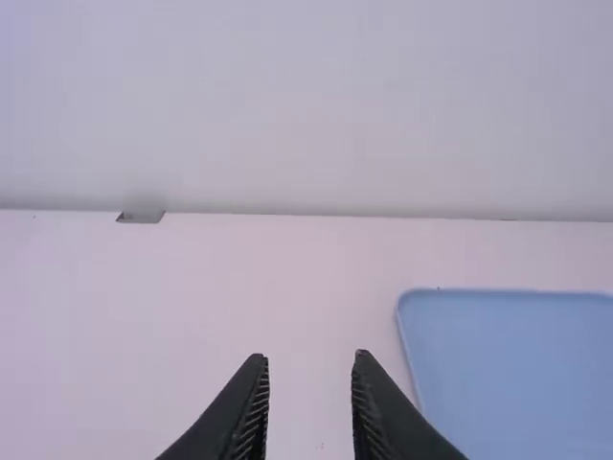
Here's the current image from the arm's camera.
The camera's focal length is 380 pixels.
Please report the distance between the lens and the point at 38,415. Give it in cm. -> The point at 38,415 has a depth from the camera of 30.7 cm.
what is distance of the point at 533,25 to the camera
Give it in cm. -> The camera sees the point at 533,25 at a depth of 44.9 cm.
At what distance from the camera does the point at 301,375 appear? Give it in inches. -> The camera sees the point at 301,375 at a depth of 13.6 in.
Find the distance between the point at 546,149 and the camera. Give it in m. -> The camera sees the point at 546,149 at a depth of 0.538 m.
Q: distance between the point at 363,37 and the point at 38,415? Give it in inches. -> Straight-line distance, the point at 363,37 to the point at 38,415: 20.1 in.
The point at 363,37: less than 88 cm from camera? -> yes
